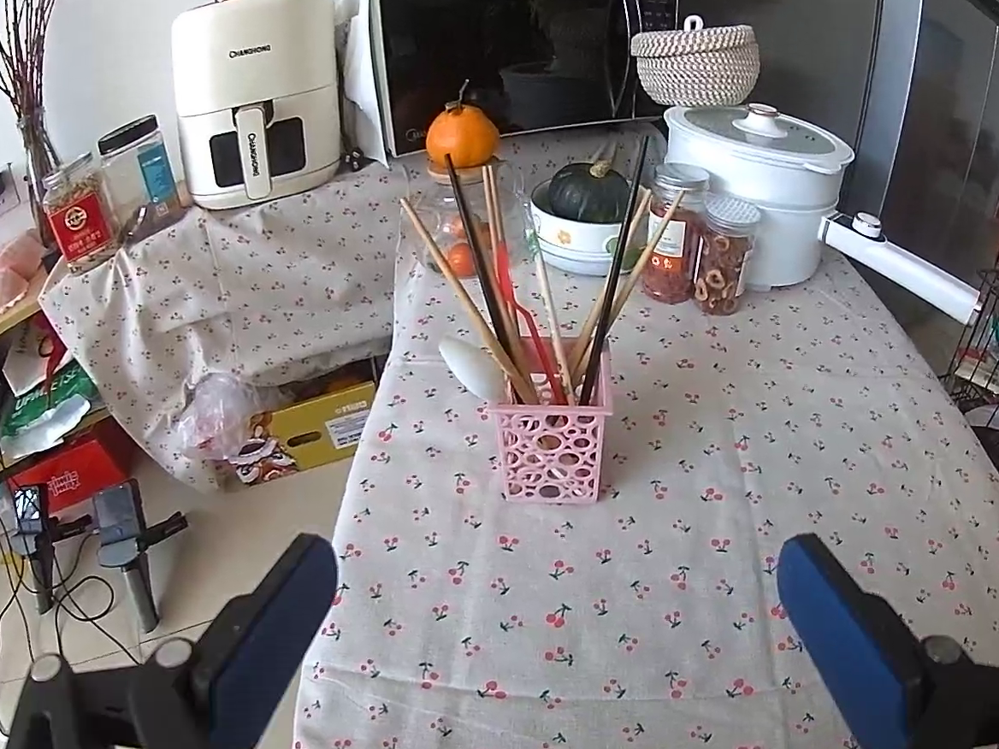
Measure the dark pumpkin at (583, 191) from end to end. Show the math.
Actual size: about 9.2 cm
Opposite edges: (549, 191), (629, 191)
Size in the image = 629 - 549 = 80 px
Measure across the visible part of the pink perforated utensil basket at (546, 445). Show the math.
Actual size: about 6.8 cm
Opposite edges: (497, 432), (604, 427)
Size in the image = sqrt((604 - 497)^2 + (432 - 427)^2) = 107 px
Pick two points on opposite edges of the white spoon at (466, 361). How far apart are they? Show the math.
Actual size: about 5.2 cm
Opposite edges: (443, 338), (504, 399)
Size in the image = sqrt((504 - 443)^2 + (399 - 338)^2) = 86 px
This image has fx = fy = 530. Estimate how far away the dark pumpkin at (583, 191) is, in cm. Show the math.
Depth = focal length * actual size / size in the image = 530 * 9.2 / 80 = 61.0 cm
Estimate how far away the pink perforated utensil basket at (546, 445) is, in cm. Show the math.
Depth = focal length * actual size / size in the image = 530 * 6.8 / 107 = 33.7 cm
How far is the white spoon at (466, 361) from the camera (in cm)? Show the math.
Depth = focal length * actual size / size in the image = 530 * 5.2 / 86 = 32.0 cm
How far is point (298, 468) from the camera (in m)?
0.767
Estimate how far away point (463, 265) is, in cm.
59.0
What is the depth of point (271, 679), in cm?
7.3
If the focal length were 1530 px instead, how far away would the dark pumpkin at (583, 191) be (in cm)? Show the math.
Depth = focal length * actual size / size in the image = 1530 * 9.2 / 80 = 175.9 cm
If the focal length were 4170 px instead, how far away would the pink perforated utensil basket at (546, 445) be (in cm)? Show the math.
Depth = focal length * actual size / size in the image = 4170 * 6.8 / 107 = 265.0 cm
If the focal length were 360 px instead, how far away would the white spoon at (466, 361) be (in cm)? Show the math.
Depth = focal length * actual size / size in the image = 360 * 5.2 / 86 = 21.8 cm
